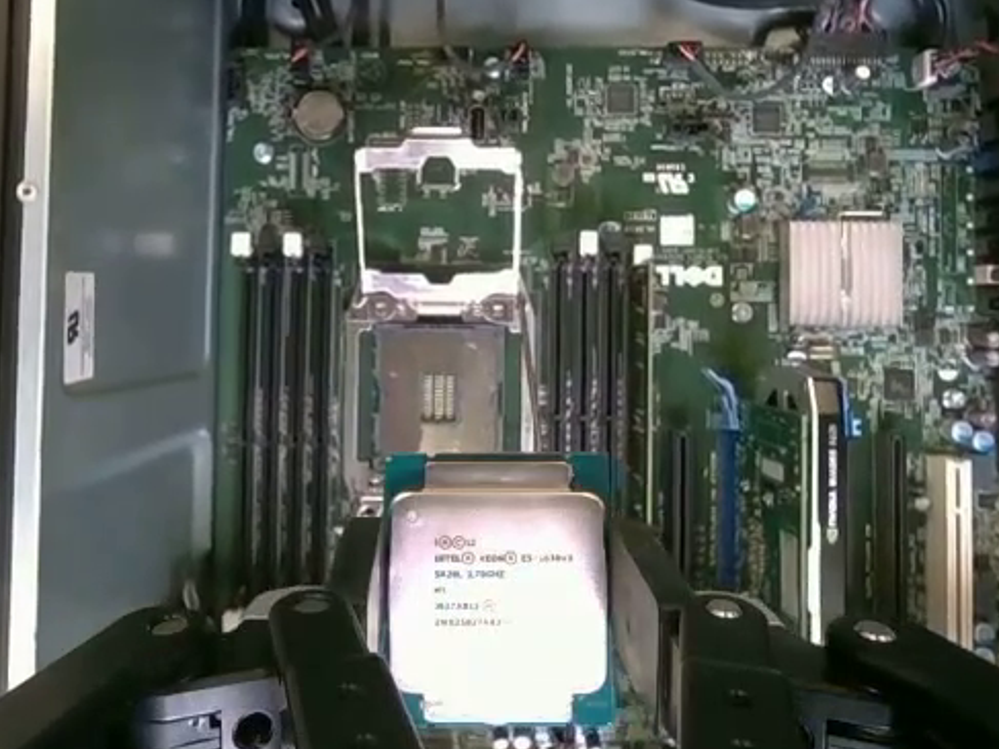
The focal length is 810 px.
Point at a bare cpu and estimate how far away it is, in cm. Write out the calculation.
Pixel: (497, 583)
Opposite edges: (488, 454), (488, 725)
Span in the image = 725 - 454 = 271 px
Physical span ≈ 5.1 cm
Distance = focal length × physical span / span in the image = 810 × 5.1 / 271 = 15.2 cm
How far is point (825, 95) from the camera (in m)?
0.323
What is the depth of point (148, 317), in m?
0.268
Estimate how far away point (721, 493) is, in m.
0.318
